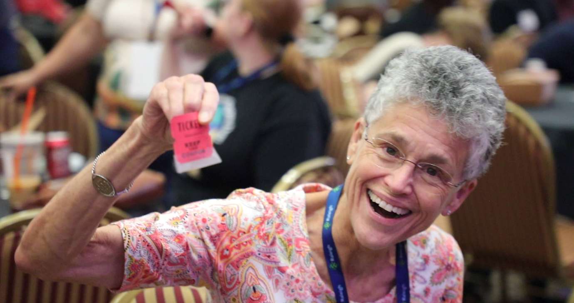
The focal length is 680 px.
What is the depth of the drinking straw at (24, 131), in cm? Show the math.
Edges: (32, 87), (15, 187)
True size ≈ 36.6 cm
Apparent size = √((32 - 15)² + (187 - 87)²) = 101 px
Depth = focal length × true size / apparent size = 680 × 36.6 / 101 = 246.4 cm
